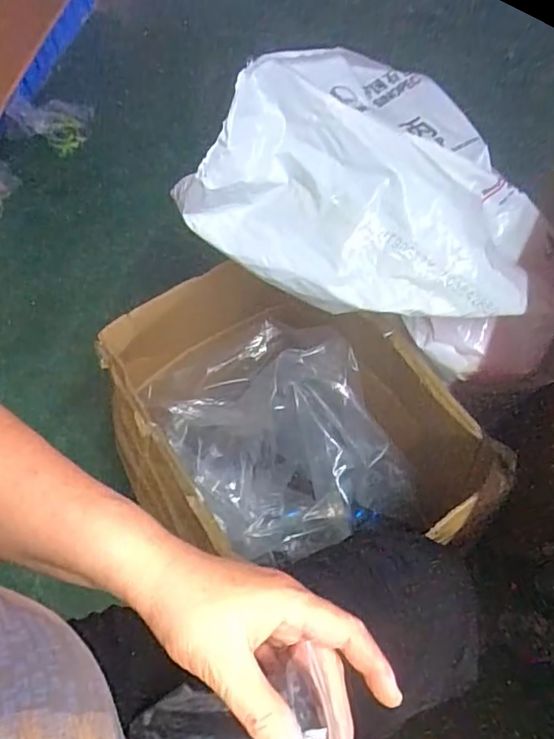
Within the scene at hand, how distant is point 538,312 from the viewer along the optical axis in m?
0.745

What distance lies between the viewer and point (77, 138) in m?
2.057

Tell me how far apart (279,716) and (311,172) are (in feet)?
1.948

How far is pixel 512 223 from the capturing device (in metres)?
0.760

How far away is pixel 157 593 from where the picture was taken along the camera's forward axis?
1.008ft

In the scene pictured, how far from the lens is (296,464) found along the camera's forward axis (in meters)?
0.975

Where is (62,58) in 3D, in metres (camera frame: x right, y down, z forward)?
(-0.716, -1.036, 1.867)

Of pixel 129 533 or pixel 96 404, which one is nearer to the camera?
pixel 129 533

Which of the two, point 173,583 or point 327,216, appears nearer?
point 173,583

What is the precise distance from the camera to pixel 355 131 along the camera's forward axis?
67.5 centimetres

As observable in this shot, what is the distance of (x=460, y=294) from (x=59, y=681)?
2.002ft

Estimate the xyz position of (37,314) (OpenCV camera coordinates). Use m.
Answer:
(-0.625, -0.144, 1.465)

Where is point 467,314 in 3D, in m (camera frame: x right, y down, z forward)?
(0.239, -0.069, 0.703)

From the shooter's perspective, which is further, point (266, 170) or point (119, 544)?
point (266, 170)

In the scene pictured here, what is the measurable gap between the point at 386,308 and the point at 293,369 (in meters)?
0.218

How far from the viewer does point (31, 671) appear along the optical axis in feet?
0.642

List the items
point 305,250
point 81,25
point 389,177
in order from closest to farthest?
point 389,177 → point 305,250 → point 81,25

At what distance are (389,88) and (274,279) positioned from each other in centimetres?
33.4

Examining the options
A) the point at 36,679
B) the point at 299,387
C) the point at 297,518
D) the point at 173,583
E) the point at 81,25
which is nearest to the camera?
the point at 36,679

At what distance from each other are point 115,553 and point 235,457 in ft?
2.153

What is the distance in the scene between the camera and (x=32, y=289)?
4.977 feet

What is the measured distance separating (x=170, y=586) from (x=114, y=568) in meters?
0.035

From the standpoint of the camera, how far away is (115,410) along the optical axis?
84.6 cm
